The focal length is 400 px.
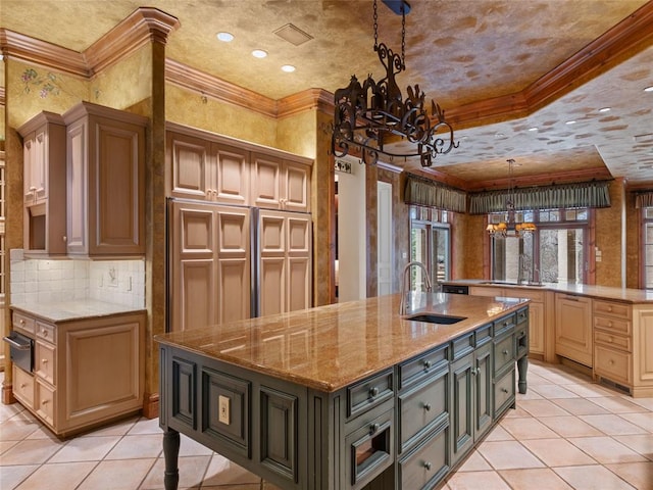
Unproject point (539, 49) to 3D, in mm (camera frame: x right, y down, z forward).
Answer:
(1730, -1589, 3289)

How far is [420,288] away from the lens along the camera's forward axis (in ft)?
24.9

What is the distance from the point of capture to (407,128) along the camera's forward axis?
7.61ft

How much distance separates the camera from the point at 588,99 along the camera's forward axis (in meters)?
3.62

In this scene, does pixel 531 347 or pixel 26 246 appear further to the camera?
pixel 531 347

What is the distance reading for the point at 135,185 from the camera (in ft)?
10.4

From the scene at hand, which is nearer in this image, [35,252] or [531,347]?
[35,252]

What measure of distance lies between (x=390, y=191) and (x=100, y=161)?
442 centimetres

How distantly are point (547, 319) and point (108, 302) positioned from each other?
4.78 meters

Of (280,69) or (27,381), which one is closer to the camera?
(27,381)

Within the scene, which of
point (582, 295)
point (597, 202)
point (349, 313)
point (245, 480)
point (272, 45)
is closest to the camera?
point (245, 480)

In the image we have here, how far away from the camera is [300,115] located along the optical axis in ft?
15.1

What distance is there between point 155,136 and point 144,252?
920 millimetres

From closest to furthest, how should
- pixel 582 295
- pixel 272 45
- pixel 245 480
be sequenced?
pixel 245 480 → pixel 272 45 → pixel 582 295

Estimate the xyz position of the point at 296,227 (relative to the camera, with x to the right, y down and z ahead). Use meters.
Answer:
(-0.32, -0.19, 4.32)

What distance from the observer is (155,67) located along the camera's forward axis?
10.3 ft

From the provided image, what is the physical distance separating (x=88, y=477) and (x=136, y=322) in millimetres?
1087

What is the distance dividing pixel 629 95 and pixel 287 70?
9.99 ft

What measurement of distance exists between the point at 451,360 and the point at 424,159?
51.5 inches

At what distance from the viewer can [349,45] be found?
10.8ft

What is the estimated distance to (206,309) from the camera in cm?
354

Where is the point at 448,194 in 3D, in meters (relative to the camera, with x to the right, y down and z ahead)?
(2.44, -1.01, 8.10)

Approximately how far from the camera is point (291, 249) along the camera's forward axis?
4.27 meters
